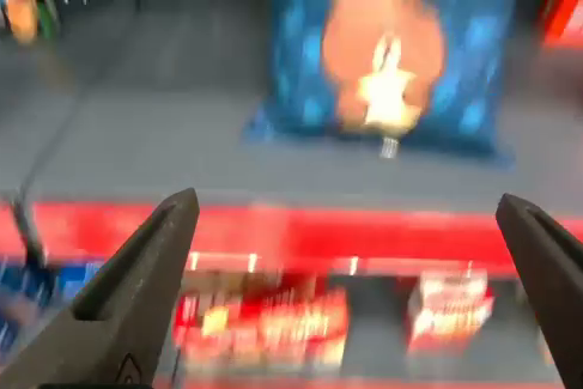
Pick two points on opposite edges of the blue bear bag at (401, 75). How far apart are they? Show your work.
Actual size ≈ 15.6 cm
Opposite edges: (272, 69), (499, 80)
Size in the image = √((499 − 272)² + (80 − 69)²) = 227 px
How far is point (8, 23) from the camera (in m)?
0.362
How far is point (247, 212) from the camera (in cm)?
26.2
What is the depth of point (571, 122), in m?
0.329
